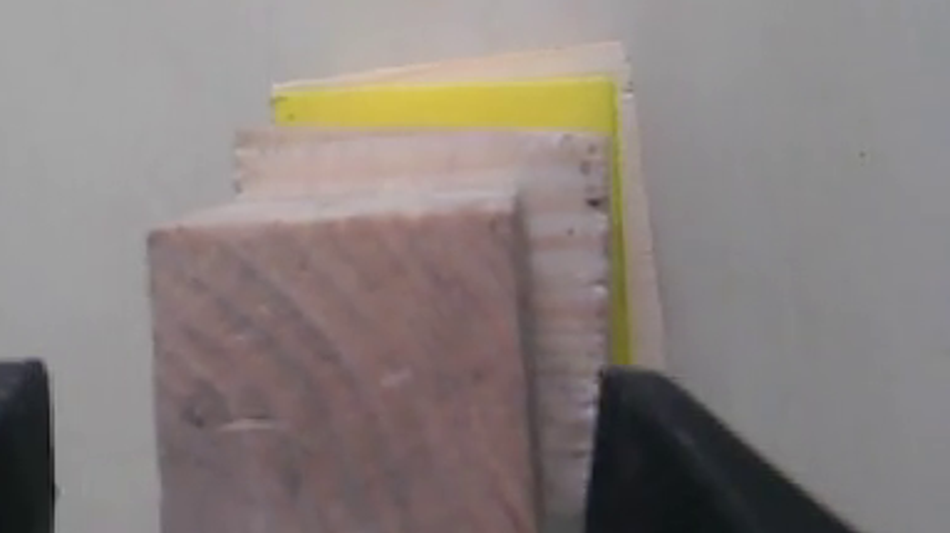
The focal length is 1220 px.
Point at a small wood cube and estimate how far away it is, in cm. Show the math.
Position in the image: (338, 335)
Endpoints: (156, 408), (528, 390)
Span in the image = √((528 − 156)² + (408 − 390)²) = 372 px
Real span ≈ 3.8 cm
Depth = focal length × real span ÷ span in the image = 1220 × 3.8 ÷ 372 = 12.5 cm
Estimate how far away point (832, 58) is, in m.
0.333
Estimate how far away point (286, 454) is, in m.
0.125
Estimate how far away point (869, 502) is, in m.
0.329
